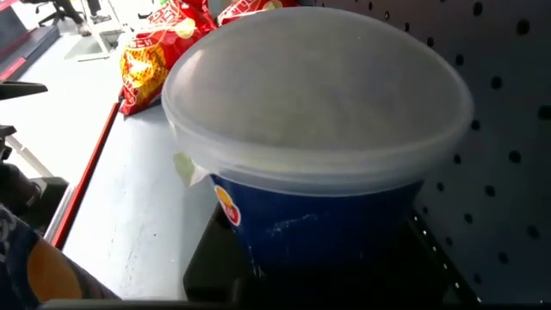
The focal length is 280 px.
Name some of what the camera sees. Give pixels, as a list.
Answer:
- held can (318, 147)

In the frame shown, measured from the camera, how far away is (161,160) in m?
0.348

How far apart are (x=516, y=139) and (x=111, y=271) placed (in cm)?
30.8

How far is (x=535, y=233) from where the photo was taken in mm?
129

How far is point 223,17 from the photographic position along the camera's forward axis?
0.409m

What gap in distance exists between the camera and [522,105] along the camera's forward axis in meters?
0.123

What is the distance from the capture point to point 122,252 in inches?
10.42

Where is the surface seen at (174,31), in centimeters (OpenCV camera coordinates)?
(-13.9, -17.2, 39.2)

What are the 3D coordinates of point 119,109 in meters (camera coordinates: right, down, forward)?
(-0.240, -0.069, 0.435)

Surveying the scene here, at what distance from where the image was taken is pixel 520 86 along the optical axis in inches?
4.80

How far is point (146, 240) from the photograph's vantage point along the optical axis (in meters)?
0.272

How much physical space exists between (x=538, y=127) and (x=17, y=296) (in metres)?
0.246

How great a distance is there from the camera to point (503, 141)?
0.442 ft

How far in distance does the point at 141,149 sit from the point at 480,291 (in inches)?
14.41

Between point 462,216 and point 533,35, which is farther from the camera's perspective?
point 462,216

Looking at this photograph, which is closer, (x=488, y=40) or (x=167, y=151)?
(x=488, y=40)

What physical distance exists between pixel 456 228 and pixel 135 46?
44.1 centimetres
